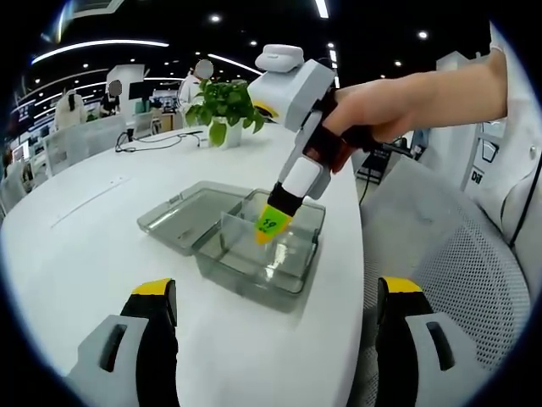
Input: I need to know which is nearer the camera, pixel x=423, y=205 or pixel x=350, y=215.
Output: Pixel x=423, y=205 is the nearer one.
Input: I need to know which is nearer the camera, pixel x=235, y=56 or pixel x=284, y=136.
Output: Pixel x=284, y=136 is the nearer one.
Input: I need to know which is nearer the camera, pixel x=353, y=218 or pixel x=416, y=114.
Output: Pixel x=416, y=114 is the nearer one.
Input: From the camera, how far is pixel x=156, y=246?
Output: Roughly 8.1 in from the viewpoint.
